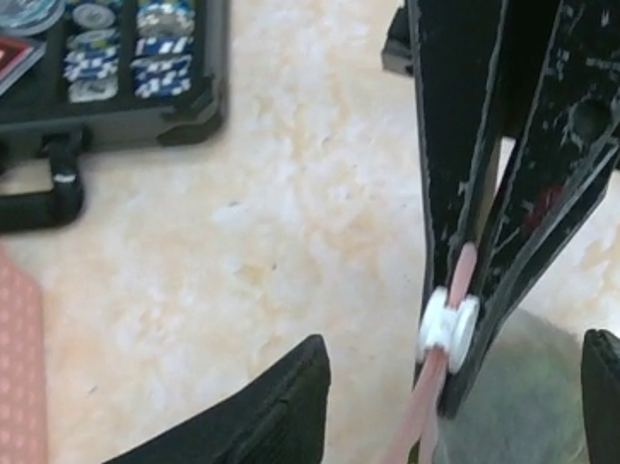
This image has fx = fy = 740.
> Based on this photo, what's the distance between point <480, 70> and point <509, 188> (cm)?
2.5 cm or so.
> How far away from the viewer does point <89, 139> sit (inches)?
The camera is 22.2 in from point <89, 139>.
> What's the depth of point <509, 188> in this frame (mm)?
Depth: 146 mm.
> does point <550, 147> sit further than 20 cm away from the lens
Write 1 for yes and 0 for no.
0
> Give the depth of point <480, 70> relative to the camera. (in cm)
I'd say 13.7 cm.
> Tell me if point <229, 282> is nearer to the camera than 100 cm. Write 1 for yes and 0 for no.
1
